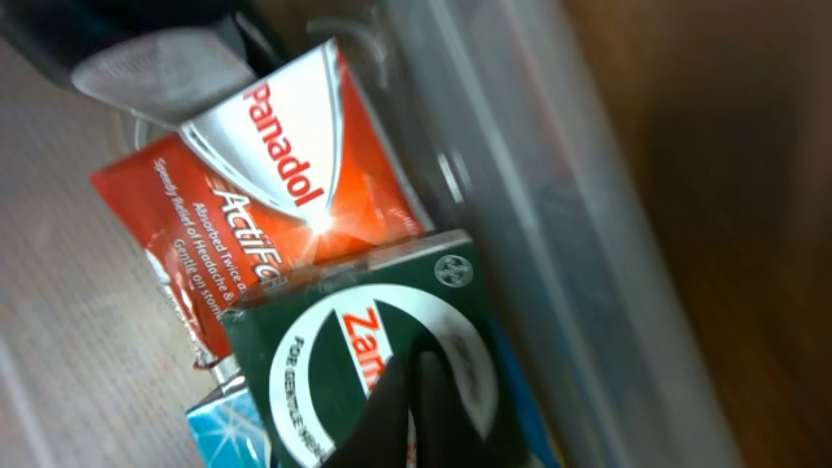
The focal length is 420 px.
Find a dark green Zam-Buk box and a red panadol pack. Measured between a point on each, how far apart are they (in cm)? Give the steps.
Dark green Zam-Buk box: pixel (319, 330), depth: about 9.6 cm
Red panadol pack: pixel (267, 193), depth: about 11.3 cm
Gap in the image plane: about 3.7 cm
Depth gap = 11.3 - 9.6 = 1.7 cm
Total distance = sqrt(gap in the image plane^2 + depth gap^2) = sqrt(3.7^2 + 1.7^2) = 4.1 cm
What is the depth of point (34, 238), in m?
0.16
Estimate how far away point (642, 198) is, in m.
0.16
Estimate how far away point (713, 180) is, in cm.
15.5
